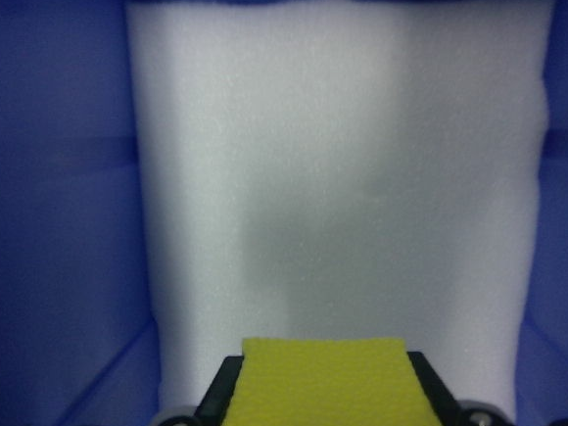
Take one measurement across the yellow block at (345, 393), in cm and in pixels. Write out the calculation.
Actual span ≈ 5.3 cm
Endpoints: (233, 393), (424, 393)
Span in the image = 424 - 233 = 191 px
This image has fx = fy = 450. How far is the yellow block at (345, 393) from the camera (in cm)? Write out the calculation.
Depth = focal length · actual span / span in the image = 450 · 5.3 / 191 = 12.5 cm
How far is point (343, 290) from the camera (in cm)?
24.2
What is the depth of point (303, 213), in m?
0.237
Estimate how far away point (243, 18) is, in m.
0.219
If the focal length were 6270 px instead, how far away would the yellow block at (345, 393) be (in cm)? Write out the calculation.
Depth = focal length · actual span / span in the image = 6270 · 5.3 / 191 = 174.0 cm
